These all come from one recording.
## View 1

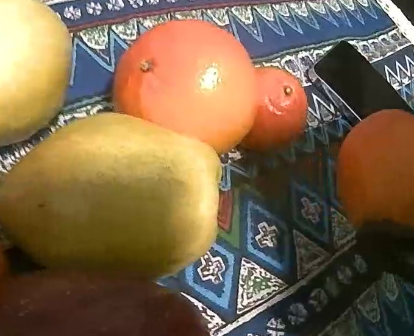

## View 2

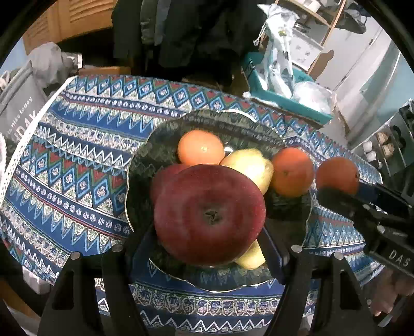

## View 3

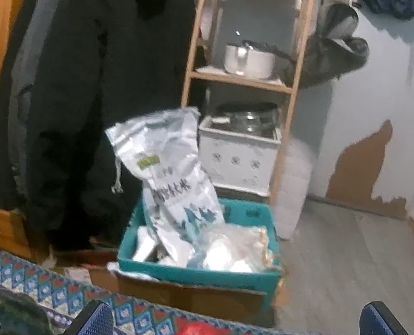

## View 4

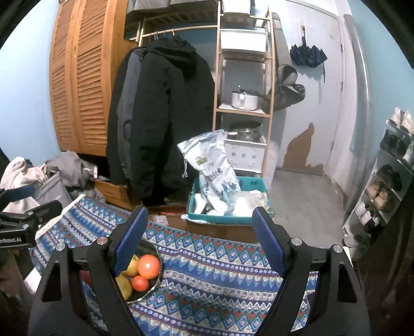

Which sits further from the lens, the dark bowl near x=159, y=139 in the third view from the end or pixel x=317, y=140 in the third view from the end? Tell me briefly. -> pixel x=317, y=140 in the third view from the end
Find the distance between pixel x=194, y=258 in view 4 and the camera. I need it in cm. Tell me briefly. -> Approximately 40.2 cm.
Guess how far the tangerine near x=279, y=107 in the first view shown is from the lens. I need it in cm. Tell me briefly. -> Approximately 18.2 cm.
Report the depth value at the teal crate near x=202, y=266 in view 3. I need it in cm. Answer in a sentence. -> Its depth is about 61.8 cm.
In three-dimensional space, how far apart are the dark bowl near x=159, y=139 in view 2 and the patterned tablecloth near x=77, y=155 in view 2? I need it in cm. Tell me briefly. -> Around 15.4 cm, point to point.
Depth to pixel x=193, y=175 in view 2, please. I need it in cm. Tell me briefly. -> About 8.6 cm.
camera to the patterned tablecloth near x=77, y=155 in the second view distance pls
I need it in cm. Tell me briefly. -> Approximately 20.2 cm.
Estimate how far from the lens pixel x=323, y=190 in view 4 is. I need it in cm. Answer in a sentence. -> The camera is 126.8 cm from pixel x=323, y=190 in view 4.
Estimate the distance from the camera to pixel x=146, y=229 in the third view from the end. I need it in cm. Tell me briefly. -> 8.6 cm from the camera.
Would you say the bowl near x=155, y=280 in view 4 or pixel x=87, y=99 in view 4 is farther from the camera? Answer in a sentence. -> I'd go with pixel x=87, y=99 in view 4.
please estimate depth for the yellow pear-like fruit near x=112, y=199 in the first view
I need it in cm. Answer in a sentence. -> Its depth is about 10.8 cm.
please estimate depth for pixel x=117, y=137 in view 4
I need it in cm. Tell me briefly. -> 66.8 cm, roughly.
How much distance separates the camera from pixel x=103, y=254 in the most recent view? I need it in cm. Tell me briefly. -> Estimated at 6.0 cm.
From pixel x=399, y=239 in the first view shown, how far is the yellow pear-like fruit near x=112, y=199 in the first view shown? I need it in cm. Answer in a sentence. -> That's roughly 9.9 cm.
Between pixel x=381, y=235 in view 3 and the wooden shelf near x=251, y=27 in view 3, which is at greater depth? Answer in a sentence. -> It's pixel x=381, y=235 in view 3.
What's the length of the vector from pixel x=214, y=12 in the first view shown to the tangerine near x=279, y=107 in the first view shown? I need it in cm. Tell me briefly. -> Close to 11.2 cm.
